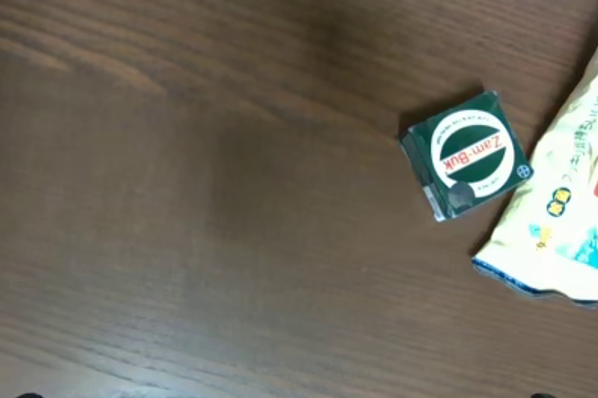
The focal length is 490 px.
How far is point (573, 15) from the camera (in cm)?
34.8
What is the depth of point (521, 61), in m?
0.34
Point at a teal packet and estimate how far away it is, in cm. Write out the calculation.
Location: (463, 148)
Edges: (418, 178), (512, 134)
Size in the image = sqrt((512 - 418)^2 + (178 - 134)^2) = 104 px
Real size: about 6.6 cm
Depth = focal length * real size / size in the image = 490 * 6.6 / 104 = 31.1 cm
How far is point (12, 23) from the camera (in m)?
0.30
